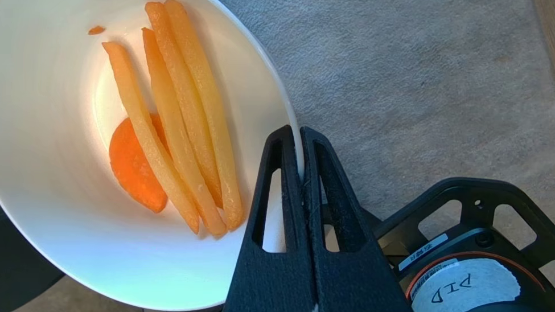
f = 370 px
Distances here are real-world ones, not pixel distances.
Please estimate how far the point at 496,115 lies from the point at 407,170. Roughly 196 mm.
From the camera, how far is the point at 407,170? Roughly 766 mm.
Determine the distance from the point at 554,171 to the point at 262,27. Roughly 642 mm.
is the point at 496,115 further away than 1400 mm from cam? No.
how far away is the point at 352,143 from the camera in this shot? Roughly 766 mm.
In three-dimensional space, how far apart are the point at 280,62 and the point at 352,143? Roughly 223 mm.
